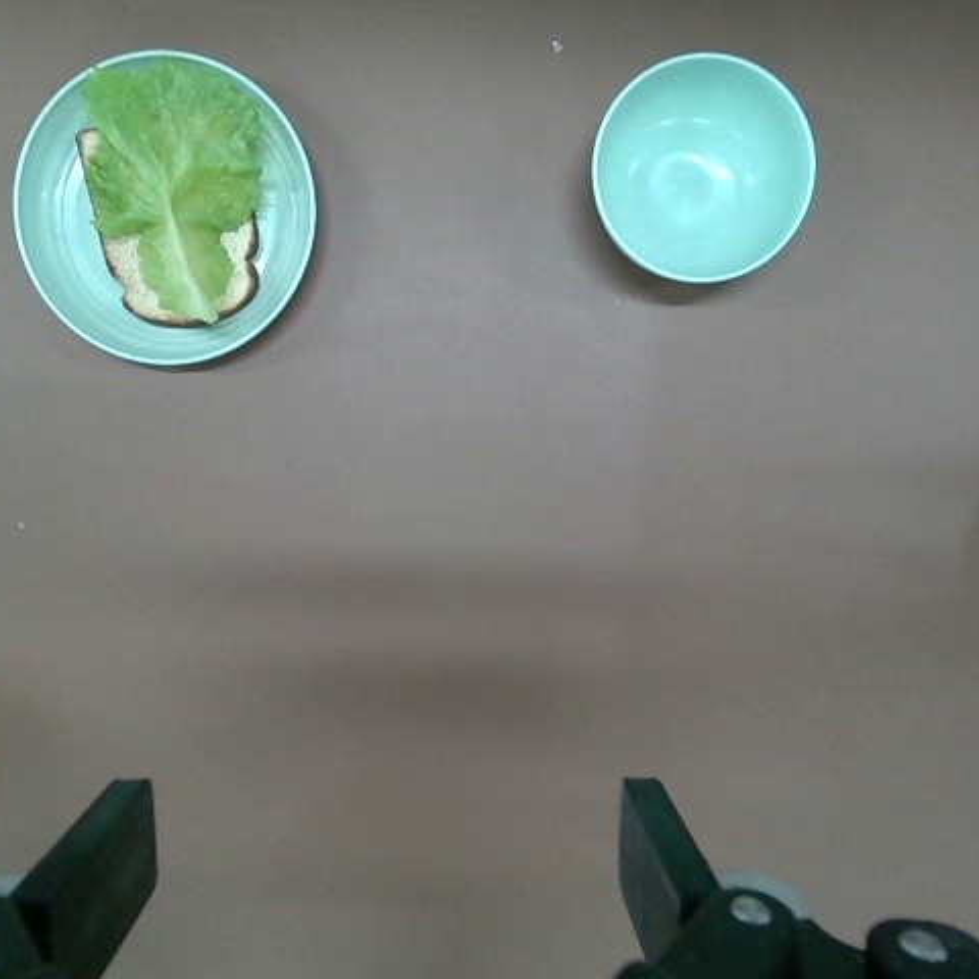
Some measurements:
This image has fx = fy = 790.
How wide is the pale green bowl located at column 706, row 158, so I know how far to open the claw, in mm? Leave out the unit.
135
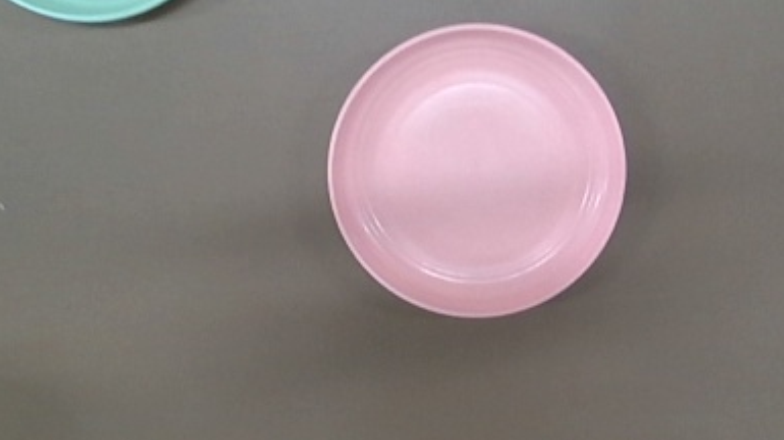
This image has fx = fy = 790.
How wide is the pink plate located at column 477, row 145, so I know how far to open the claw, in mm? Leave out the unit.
197
